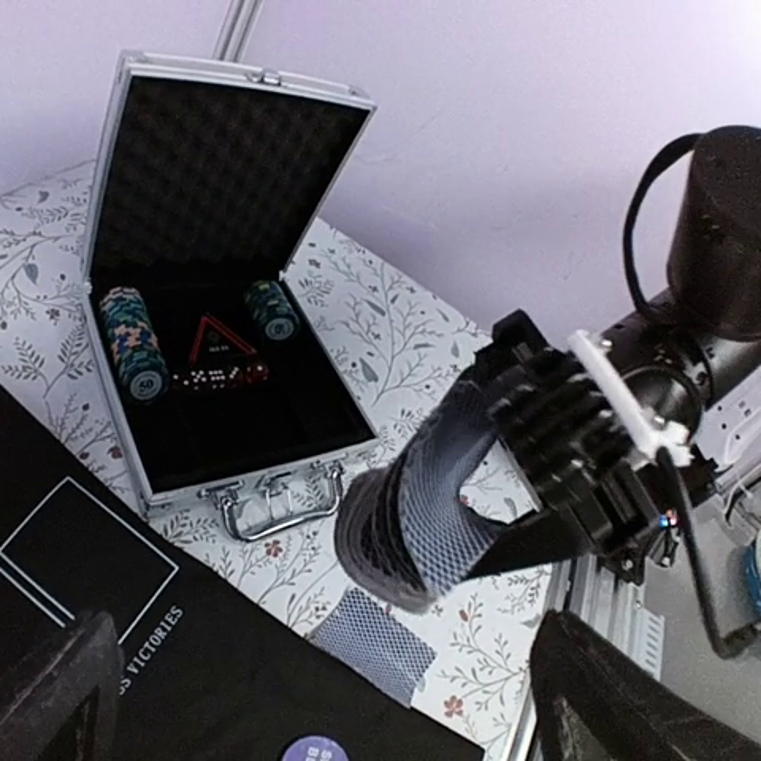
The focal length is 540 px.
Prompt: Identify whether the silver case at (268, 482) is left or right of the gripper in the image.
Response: left

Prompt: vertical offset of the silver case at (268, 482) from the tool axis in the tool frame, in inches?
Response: 6.2 inches down

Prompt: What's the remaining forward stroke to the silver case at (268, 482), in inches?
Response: about 10.3 inches

